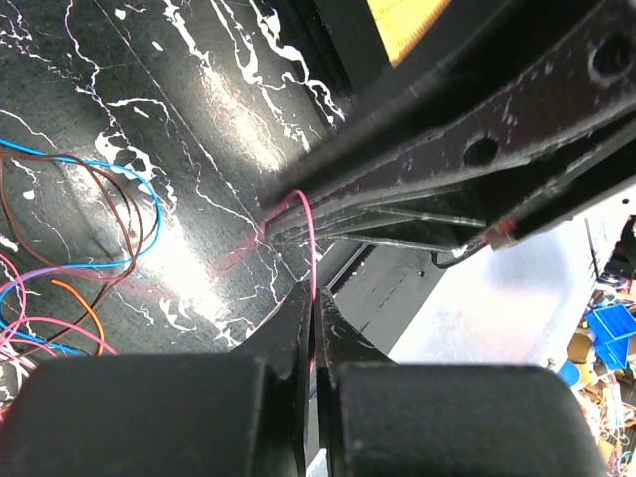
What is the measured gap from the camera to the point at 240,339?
1.148 ft

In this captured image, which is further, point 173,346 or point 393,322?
point 393,322

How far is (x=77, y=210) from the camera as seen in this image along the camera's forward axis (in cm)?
26.2

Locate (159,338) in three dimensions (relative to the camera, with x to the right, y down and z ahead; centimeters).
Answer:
(-12.4, 7.9, 30.5)

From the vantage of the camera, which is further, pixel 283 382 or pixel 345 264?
pixel 345 264

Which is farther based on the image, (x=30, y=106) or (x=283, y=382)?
(x=30, y=106)

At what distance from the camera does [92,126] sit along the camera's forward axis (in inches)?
10.36

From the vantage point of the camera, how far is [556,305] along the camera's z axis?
794mm

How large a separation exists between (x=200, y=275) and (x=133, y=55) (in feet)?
0.56

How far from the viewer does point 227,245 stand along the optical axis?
332 mm

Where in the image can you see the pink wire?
[310, 230]

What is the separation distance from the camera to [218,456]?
1.16 inches

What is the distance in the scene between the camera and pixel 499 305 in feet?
2.10

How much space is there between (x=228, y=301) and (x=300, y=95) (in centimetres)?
19.8

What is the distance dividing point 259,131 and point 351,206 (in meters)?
0.23

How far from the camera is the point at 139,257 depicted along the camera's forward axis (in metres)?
0.29

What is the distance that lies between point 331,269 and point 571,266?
66.9 cm

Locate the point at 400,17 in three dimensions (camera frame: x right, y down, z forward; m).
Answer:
(0.078, -0.209, 0.368)
